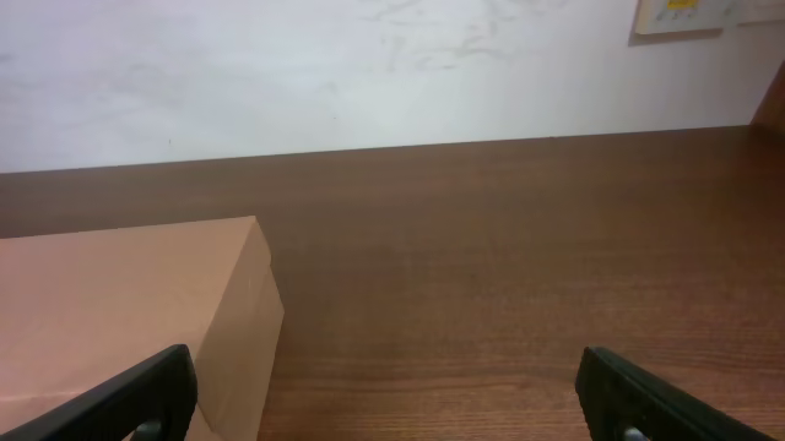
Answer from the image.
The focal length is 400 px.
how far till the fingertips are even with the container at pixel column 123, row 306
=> 10.2cm
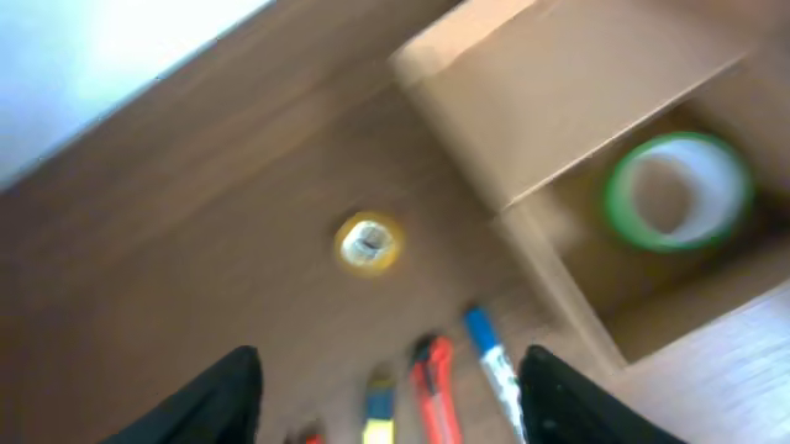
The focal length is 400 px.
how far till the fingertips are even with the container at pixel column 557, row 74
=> 24.7cm
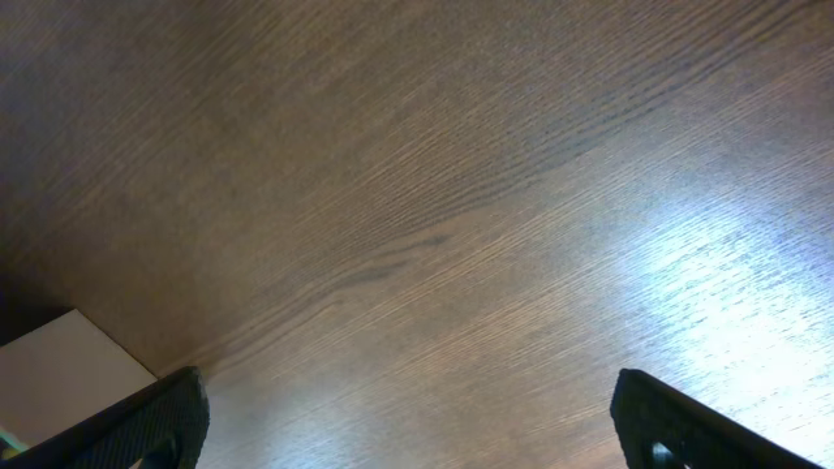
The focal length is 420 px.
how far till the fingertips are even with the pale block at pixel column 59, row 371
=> 17.1cm
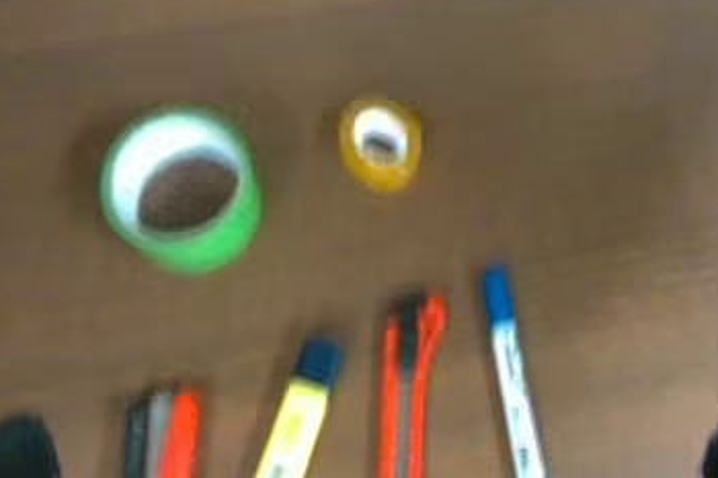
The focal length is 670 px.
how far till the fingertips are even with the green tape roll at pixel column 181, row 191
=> 34.1cm
